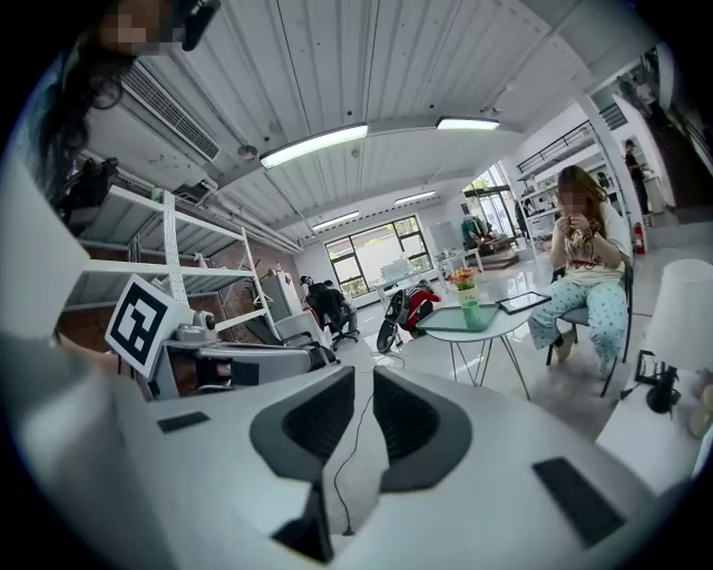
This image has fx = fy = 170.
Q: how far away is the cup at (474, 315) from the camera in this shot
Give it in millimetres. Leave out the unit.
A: 529
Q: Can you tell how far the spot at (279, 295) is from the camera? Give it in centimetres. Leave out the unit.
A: 239.8
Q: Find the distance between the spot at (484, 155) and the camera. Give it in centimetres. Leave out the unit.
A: 293.5
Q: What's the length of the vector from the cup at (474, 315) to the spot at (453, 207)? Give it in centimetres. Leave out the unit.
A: 553.0
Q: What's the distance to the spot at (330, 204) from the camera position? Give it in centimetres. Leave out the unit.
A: 357.5
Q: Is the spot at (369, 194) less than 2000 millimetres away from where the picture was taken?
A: No
